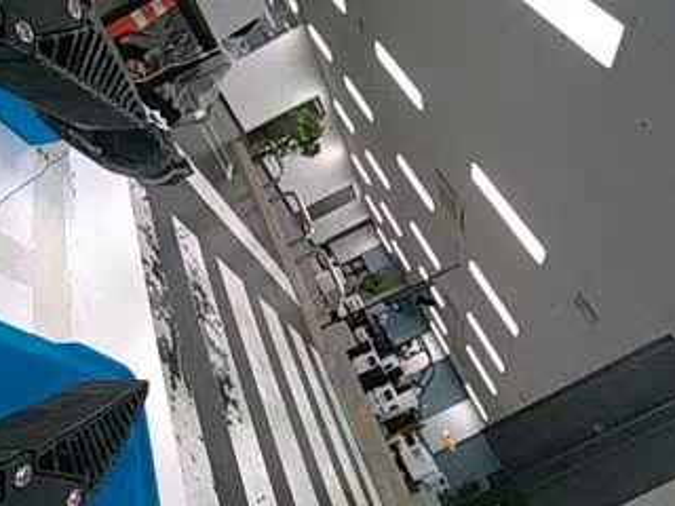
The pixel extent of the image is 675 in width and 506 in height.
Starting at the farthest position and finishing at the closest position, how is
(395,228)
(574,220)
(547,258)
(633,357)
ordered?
(395,228), (547,258), (574,220), (633,357)

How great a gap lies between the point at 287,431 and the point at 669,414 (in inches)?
108.14

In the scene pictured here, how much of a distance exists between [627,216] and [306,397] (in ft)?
10.72

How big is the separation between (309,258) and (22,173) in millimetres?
8009

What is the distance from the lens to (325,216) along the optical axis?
28.039 ft

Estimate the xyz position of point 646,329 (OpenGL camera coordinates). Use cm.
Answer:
(222.3, -55.6, -340.9)

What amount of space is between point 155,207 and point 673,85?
302.1 centimetres

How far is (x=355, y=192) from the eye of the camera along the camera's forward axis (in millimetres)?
8488

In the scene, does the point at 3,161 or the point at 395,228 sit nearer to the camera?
the point at 3,161

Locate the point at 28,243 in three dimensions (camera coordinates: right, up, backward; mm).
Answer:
(-312, 10, -443)

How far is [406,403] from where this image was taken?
31.968ft

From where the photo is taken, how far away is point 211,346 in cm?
289.5

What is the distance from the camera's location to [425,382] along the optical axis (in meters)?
10.14

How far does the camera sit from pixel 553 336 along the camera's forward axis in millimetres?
5232

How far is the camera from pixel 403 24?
4812 mm

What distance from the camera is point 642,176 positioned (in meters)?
2.66

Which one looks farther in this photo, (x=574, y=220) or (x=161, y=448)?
(x=574, y=220)

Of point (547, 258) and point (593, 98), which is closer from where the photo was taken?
point (593, 98)

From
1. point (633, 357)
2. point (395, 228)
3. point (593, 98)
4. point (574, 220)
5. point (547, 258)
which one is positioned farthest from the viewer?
point (395, 228)

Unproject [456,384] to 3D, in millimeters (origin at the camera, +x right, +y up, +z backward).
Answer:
(2602, -2902, -10230)

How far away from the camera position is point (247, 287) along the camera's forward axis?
463.5 centimetres

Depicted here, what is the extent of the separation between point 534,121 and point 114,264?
3.50m

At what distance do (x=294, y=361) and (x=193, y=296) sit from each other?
7.104 ft
